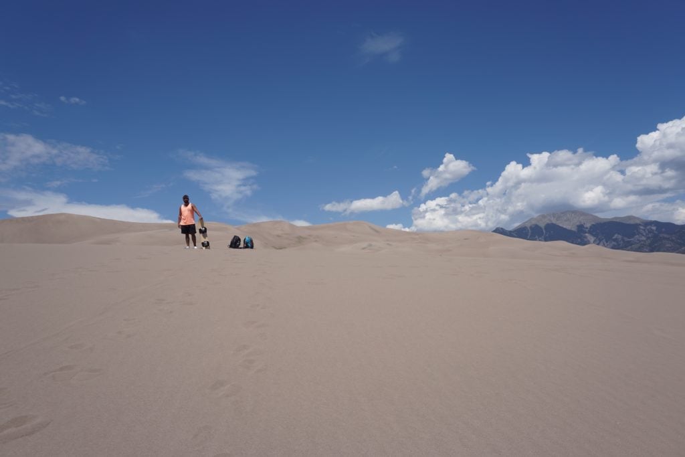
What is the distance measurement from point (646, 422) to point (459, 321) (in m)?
1.96

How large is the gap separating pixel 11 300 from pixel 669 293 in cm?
955

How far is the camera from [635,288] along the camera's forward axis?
641 cm

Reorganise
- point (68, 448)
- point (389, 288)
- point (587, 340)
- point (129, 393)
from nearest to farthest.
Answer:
point (68, 448) < point (129, 393) < point (587, 340) < point (389, 288)

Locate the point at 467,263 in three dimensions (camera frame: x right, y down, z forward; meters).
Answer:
(3.31, 0.92, 9.58)

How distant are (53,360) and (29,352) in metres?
0.32

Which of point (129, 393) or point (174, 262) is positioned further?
point (174, 262)

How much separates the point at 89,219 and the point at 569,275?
3547 cm

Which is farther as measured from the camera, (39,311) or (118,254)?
(118,254)

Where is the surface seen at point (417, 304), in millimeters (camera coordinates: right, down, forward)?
(1015, 1029, 4895)

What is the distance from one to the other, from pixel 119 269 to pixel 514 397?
6691 mm

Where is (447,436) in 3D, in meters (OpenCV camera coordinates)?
(0.63, 1.25, 2.18)

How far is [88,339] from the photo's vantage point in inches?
129

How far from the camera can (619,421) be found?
2379 millimetres

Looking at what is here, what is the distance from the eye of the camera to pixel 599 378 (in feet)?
9.75

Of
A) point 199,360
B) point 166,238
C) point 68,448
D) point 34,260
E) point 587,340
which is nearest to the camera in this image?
point 68,448

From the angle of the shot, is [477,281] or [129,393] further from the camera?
[477,281]

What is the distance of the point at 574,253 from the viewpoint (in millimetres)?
17938

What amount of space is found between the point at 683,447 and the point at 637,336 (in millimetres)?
2165

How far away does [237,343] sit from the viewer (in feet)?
11.1

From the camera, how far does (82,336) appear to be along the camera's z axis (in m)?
3.33

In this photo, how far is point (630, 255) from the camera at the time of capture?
1731 cm

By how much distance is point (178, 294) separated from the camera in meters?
5.02
